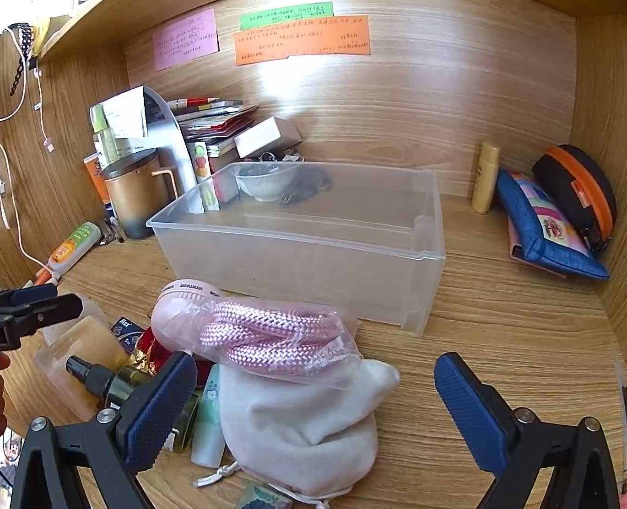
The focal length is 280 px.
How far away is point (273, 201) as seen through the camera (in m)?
0.381

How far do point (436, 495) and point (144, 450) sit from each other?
0.153 m

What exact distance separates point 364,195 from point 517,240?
18.9 cm

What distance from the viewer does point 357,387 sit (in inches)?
4.79

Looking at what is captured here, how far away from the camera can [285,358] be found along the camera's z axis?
119 mm

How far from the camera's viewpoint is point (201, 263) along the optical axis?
25.1 centimetres

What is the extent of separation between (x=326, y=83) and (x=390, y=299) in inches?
13.00

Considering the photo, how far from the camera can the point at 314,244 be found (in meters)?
0.190

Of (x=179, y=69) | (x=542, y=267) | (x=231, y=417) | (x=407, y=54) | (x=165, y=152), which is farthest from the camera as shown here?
(x=179, y=69)

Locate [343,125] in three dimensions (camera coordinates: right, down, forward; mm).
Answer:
(45, -194, 394)

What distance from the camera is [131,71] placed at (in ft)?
1.301

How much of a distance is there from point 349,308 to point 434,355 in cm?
7.7

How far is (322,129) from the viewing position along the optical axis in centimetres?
40.5

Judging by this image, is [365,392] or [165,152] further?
[165,152]

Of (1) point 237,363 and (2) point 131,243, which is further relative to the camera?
(2) point 131,243

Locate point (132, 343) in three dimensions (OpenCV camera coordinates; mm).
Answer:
(-159, 74, 202)

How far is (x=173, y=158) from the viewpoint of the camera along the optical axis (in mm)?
361

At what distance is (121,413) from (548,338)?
0.293m

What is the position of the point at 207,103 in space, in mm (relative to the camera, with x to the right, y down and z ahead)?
(-168, -245, 386)

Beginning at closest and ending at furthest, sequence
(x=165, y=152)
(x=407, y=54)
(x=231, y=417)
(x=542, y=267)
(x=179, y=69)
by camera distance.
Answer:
(x=231, y=417), (x=542, y=267), (x=407, y=54), (x=165, y=152), (x=179, y=69)

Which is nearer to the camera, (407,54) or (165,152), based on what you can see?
(407,54)

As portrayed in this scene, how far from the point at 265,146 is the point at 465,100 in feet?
0.955

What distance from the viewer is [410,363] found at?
185 mm
